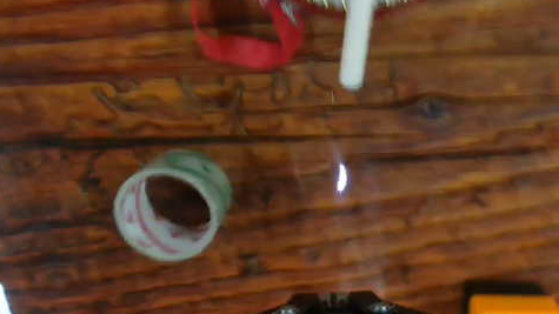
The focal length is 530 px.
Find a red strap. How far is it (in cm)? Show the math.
Position in the image: (247, 52)
Endpoints: (192, 7), (281, 7)
Size in the image = 281 − 192 = 89 px
Actual size ≈ 7.9 cm
Distance from the camera = focal length × actual size ÷ size in the image = 530 × 7.9 ÷ 89 = 47.0 cm
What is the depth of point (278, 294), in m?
0.549
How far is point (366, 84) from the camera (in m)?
0.485
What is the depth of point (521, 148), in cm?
50.3
